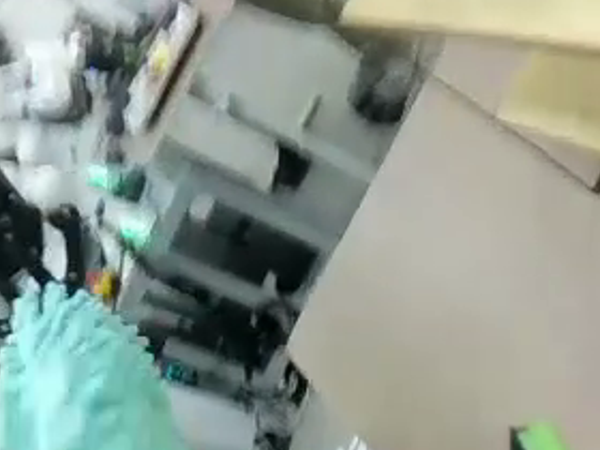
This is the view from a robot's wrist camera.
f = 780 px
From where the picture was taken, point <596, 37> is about 33.7 cm away.
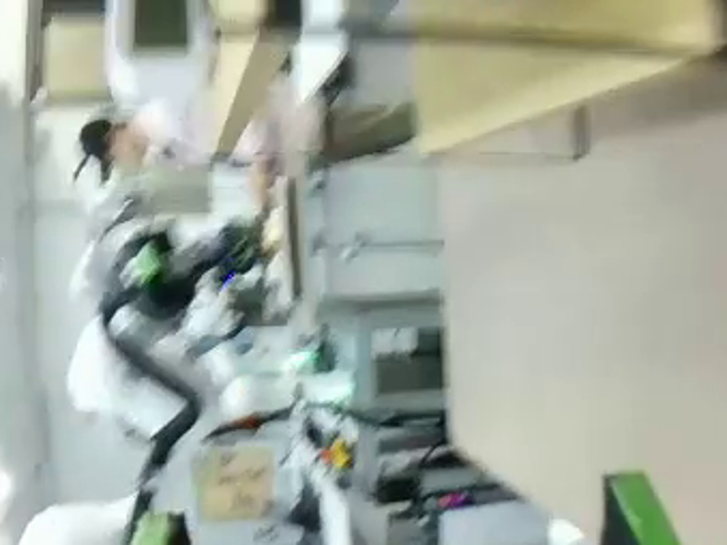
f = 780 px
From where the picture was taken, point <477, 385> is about 100.4 cm away.
